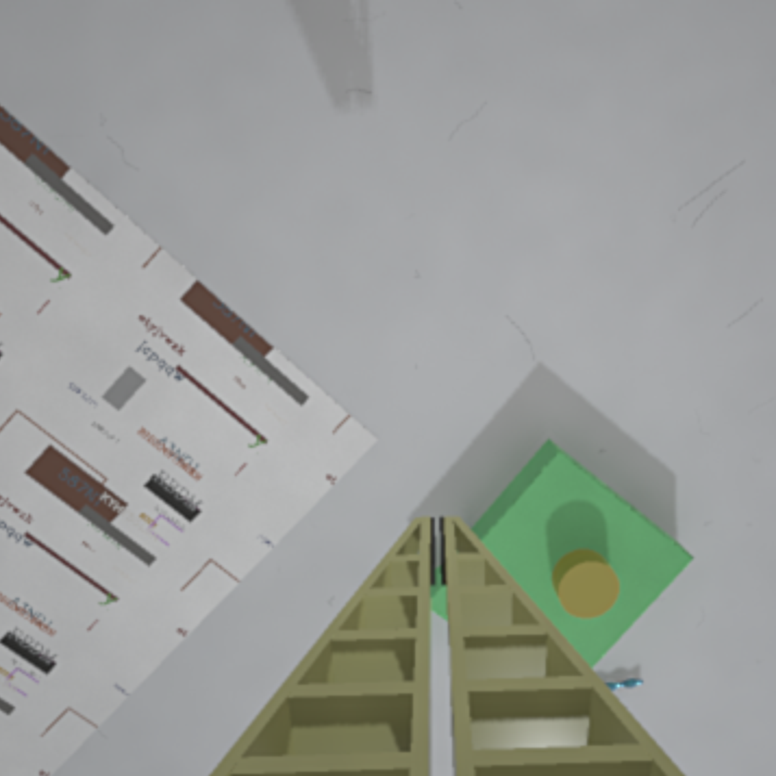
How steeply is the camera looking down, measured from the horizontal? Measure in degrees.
78°

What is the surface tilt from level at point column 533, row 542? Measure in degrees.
0°

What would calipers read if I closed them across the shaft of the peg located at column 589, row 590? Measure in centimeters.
2cm

